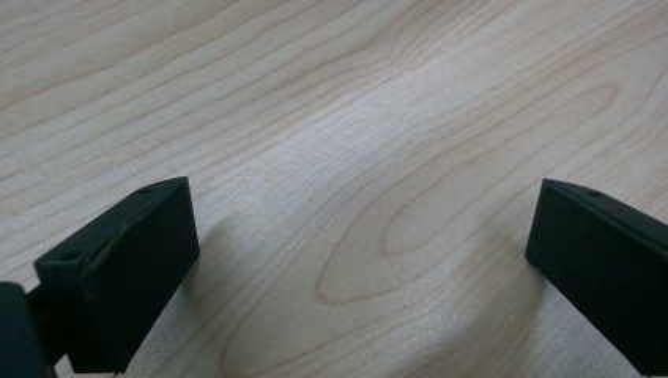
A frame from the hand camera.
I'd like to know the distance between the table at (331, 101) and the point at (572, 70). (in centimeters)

10.7 cm

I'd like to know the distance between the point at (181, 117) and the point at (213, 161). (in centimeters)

2.5 cm

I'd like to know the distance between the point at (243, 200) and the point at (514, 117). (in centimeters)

11.1 cm

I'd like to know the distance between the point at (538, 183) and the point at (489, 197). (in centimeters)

2.0 cm

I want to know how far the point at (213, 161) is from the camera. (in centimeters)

12.7 cm

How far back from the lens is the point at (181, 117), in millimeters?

135 mm

